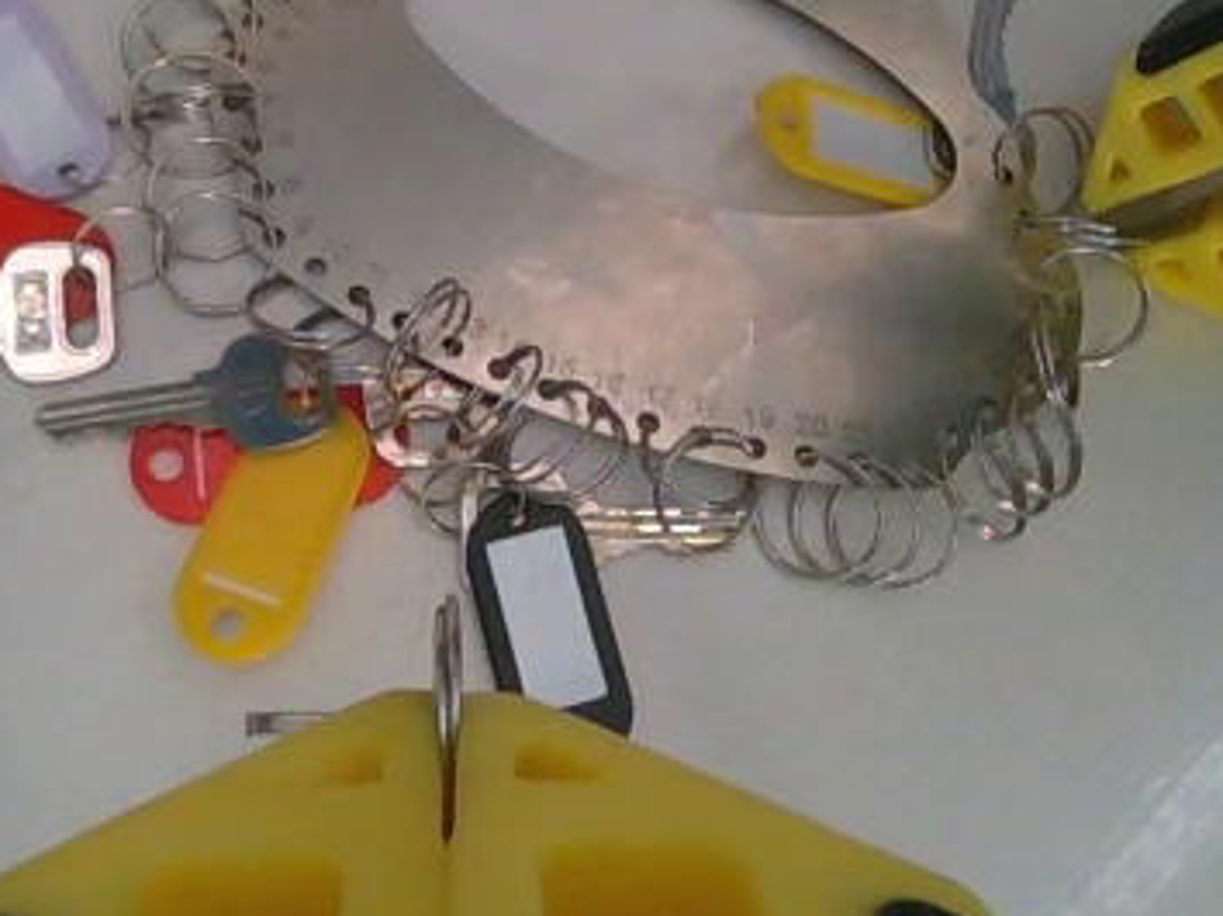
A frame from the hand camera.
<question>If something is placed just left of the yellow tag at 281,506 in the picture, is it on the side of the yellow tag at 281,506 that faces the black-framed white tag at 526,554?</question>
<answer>No.</answer>
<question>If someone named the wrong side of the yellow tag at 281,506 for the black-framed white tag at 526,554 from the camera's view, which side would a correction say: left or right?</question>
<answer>Right.</answer>
